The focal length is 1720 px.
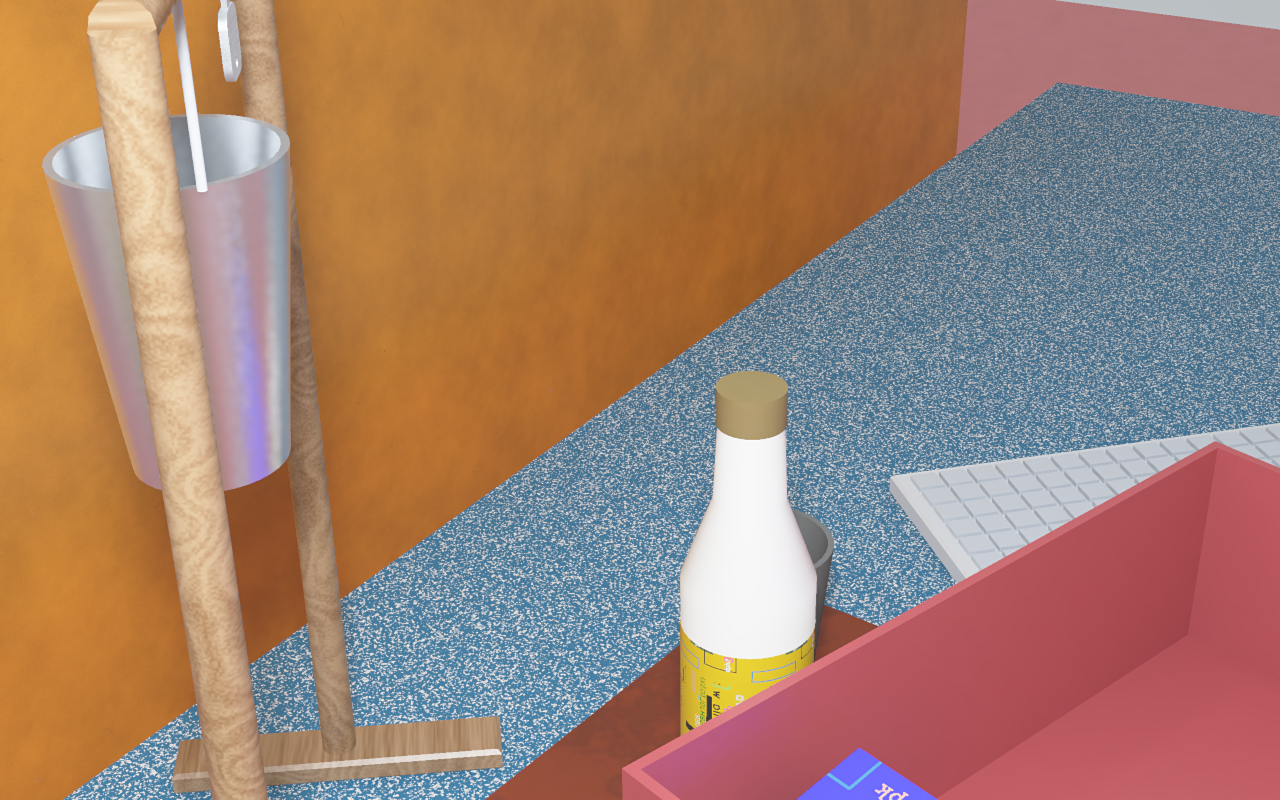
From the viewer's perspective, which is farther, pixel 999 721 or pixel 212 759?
pixel 999 721

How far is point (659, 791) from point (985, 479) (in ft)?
1.550

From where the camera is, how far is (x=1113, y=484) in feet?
3.478

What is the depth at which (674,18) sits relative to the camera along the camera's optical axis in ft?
4.498

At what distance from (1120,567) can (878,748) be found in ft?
0.580

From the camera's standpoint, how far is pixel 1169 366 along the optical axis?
124.2 centimetres

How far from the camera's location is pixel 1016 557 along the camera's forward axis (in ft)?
2.619

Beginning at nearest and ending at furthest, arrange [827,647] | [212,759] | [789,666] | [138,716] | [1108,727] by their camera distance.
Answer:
1. [212,759]
2. [789,666]
3. [1108,727]
4. [827,647]
5. [138,716]

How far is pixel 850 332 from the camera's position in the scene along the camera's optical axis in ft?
4.265

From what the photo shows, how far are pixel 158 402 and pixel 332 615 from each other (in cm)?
36.6

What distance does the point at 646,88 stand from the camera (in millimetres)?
1360

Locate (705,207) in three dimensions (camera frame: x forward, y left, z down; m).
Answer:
(1.490, -0.057, -0.167)

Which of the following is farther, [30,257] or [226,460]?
[30,257]

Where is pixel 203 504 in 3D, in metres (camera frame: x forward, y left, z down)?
(0.475, 0.121, 0.029)

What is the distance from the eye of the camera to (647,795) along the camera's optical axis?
65.9 centimetres

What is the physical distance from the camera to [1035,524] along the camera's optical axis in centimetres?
102.1

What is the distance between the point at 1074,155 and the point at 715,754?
109.2cm
